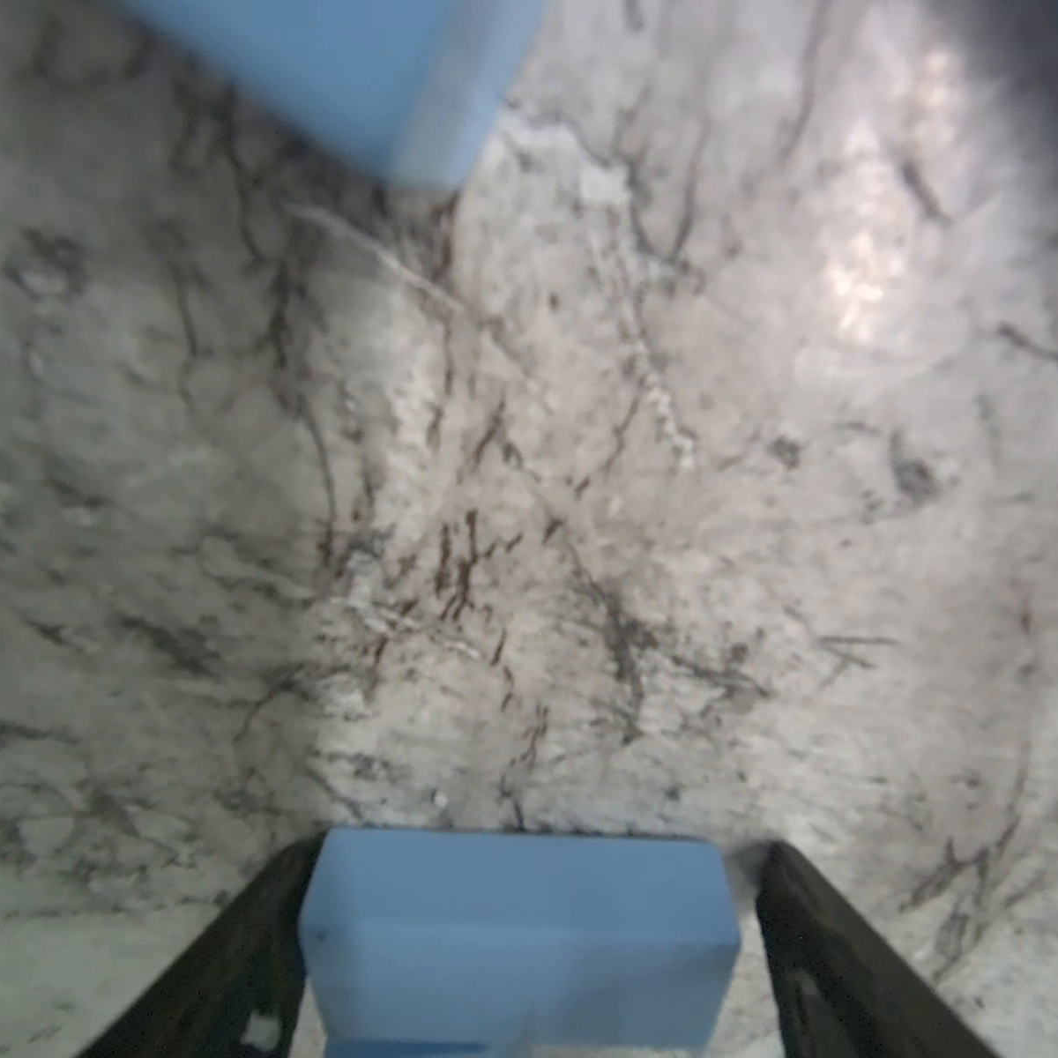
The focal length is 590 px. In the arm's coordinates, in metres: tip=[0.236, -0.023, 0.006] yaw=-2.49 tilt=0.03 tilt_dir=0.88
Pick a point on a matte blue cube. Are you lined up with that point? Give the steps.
Matte blue cube: at (473, 942)
Going straight down, the gripper lands at: (525, 872)
Offset right in the picture ~ -0.006 m
Offset up in the picture ~ 0.008 m, ignoring height (the point only appears below the landing spot because of the viewpoint)
Picture right, in the arm's axes = (cos(yaw), sin(yaw)) = (cos(-2.49), sin(-2.49)) = (-0.795, -0.606)
Picture up, in the arm's axes = (-sin(yaw), cos(yaw)) = (0.606, -0.795)
Move = offset right * picture right + offset up * picture up = -0.006 * (-0.795, -0.606) + 0.008 * (0.606, -0.795) = (0.010, -0.003) m
New position = tip + move = (0.236, -0.023) + (0.010, -0.003) = (0.246, -0.026) m
Distance to move = sqrt(0.010**2 + (-0.003)**2) = 0.010 m
Lined up (within 0.02 m)? 0.010 < 0.02, so yes
